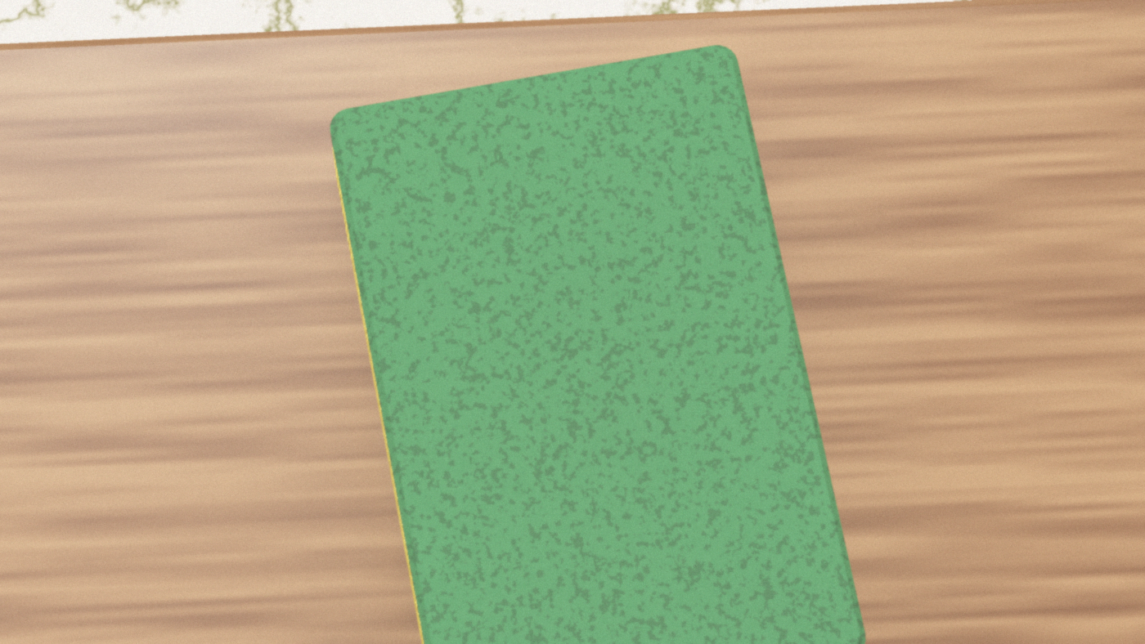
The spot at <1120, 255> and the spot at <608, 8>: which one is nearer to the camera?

The spot at <1120, 255>.

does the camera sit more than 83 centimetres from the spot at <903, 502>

No.

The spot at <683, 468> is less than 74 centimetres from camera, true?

Yes.

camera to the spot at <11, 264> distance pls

Approximately 52.8 centimetres.

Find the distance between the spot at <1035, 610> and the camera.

Approximately 51.5 centimetres.

